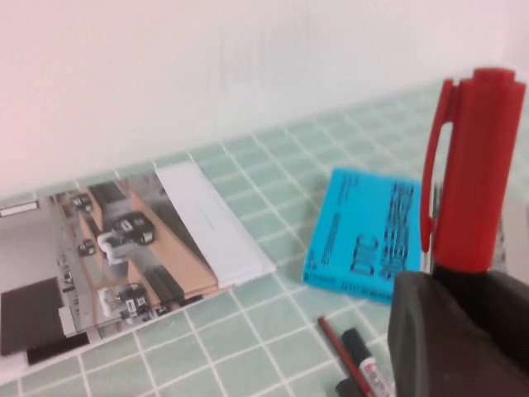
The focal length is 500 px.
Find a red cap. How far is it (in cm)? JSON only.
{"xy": [474, 169], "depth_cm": 9.9}
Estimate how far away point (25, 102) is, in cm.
54.4
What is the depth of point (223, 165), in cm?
65.1
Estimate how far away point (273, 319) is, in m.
0.462
